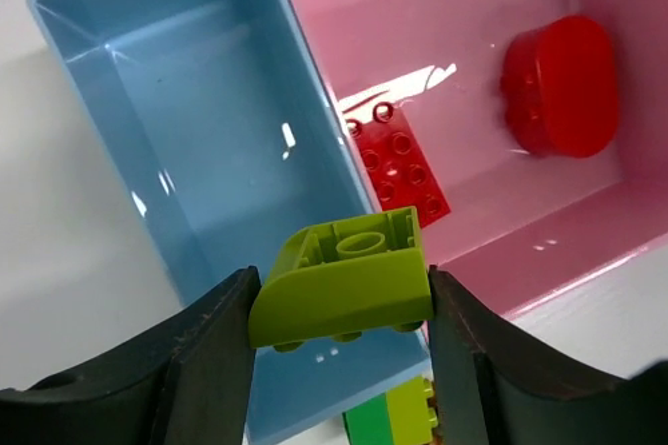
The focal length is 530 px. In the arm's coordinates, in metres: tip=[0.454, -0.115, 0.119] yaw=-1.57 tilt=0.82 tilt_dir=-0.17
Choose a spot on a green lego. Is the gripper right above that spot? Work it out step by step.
Green lego: pixel (348, 277)
Going straight down, the gripper lands at: (342, 279)
Error right in the image ≈ -0.002 m
Error up in the image ≈ 0.006 m
Image right, in the arm's axes = (cos(yaw), sin(yaw)) = (cos(-1.57), sin(-1.57)) = (0.001, -1.000)
Image up, in the arm's axes = (-sin(yaw), cos(yaw)) = (1.000, 0.001)
Move = error right · image right + error up · image up = -0.002 · (0.001, -1.000) + 0.006 · (1.000, 0.001) = (0.006, 0.002) m
New position = tip + move = (0.454, -0.115) + (0.006, 0.002) = (0.460, -0.113) m
Distance to move = √(0.006² + 0.002²) = 0.006 m
Lined up (within 0.02 m)? 0.006 < 0.02, so yes
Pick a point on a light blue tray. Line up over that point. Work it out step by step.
Light blue tray: pixel (181, 47)
Going straight down, the gripper lands at: (342, 279)
Error right in the image ≈ -0.057 m
Error up in the image ≈ 0.086 m
Image right, in the arm's axes = (cos(yaw), sin(yaw)) = (cos(-1.57), sin(-1.57)) = (0.001, -1.000)
Image up, in the arm's axes = (-sin(yaw), cos(yaw)) = (1.000, 0.001)
Move = error right · image right + error up · image up = -0.057 · (0.001, -1.000) + 0.086 · (1.000, 0.001) = (0.086, 0.057) m
New position = tip + move = (0.454, -0.115) + (0.086, 0.057) = (0.540, -0.058) m
Distance to move = √(0.086² + 0.057²) = 0.103 m
Lined up already (within 0.02 m)? 0.103 ≥ 0.02, so no
